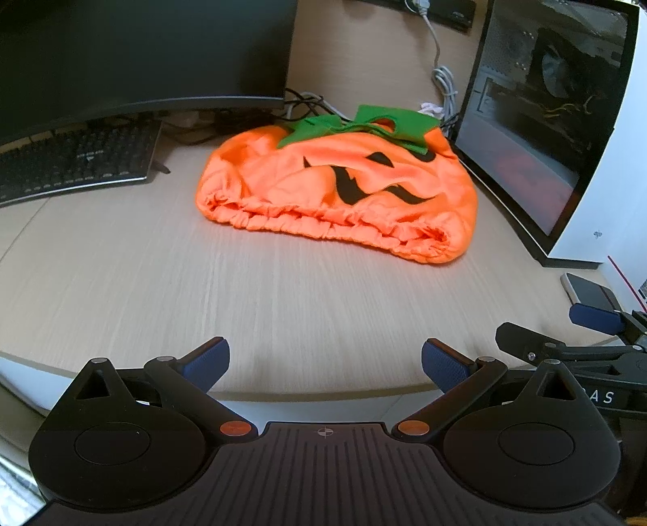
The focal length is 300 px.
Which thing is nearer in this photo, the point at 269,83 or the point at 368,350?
the point at 368,350

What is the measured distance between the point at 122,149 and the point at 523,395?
53.6 cm

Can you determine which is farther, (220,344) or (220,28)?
(220,28)

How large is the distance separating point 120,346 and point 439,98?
0.721 metres

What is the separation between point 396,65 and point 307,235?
47.5 cm

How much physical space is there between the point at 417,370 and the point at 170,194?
36.3 centimetres

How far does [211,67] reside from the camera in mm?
342

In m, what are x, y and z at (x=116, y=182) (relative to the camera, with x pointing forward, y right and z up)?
(0.347, -0.300, 0.124)

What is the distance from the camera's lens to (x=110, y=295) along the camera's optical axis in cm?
23.0

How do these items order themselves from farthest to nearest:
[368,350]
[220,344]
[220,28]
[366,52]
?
[366,52]
[220,28]
[368,350]
[220,344]

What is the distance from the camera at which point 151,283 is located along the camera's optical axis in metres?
0.250

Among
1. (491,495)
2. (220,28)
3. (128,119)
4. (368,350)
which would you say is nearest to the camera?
(491,495)

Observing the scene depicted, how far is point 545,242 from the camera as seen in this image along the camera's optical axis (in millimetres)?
329

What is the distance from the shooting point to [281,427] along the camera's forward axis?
0.061m

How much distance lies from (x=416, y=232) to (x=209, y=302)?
0.718ft

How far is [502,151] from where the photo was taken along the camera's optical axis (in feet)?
1.363

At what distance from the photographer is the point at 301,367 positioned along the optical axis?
215 mm

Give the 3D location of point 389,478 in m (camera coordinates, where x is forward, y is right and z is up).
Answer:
(0.044, 0.013, -0.039)

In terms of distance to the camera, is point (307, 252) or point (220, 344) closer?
point (220, 344)

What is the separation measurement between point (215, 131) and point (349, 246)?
409 mm

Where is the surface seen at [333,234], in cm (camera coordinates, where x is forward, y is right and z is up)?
(31.1, 1.2, 3.5)

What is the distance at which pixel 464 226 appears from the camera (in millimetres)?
291

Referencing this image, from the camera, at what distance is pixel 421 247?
298 mm
